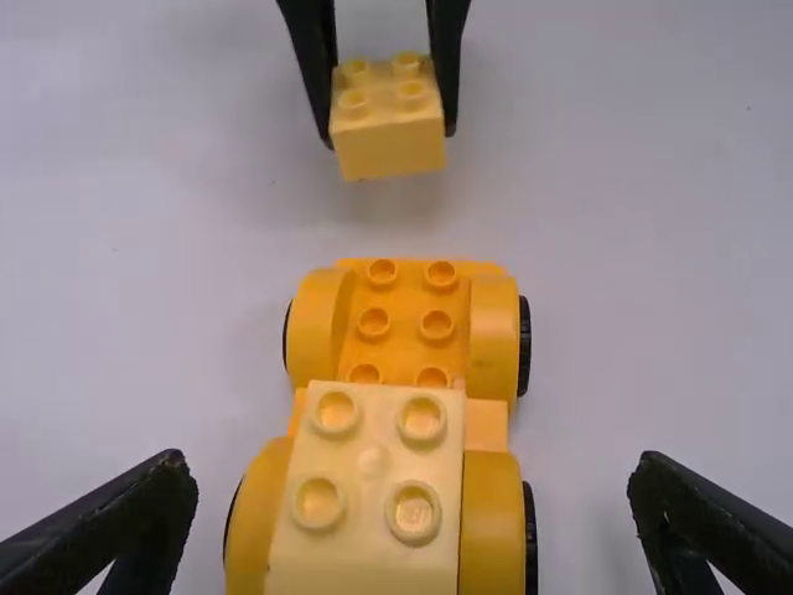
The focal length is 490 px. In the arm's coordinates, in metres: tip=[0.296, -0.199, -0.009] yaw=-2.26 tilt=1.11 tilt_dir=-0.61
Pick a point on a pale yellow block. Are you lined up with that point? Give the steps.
Pale yellow block: pixel (373, 485)
Going straight down, the gripper lands at: (409, 477)
Gap right in the image ~ -0.005 m
Gap up in the image ~ -0.004 m
Image right, in the arm's axes = (cos(yaw), sin(yaw)) = (cos(-2.26), sin(-2.26)) = (-0.636, -0.772)
Image up, in the arm's axes = (-sin(yaw), cos(yaw)) = (0.772, -0.636)
Move = gap right * image right + gap up * image up = -0.005 * (-0.636, -0.772) + (-0.004) * (0.772, -0.636) = (0.000, 0.006) m
Target = tip + move = (0.296, -0.199) + (0.000, 0.006) = (0.296, -0.193) m
Length of the move = sqrt(0.000**2 + 0.006**2) = 0.006 m
Lined up (within 0.02 m)? 0.006 < 0.02, so yes
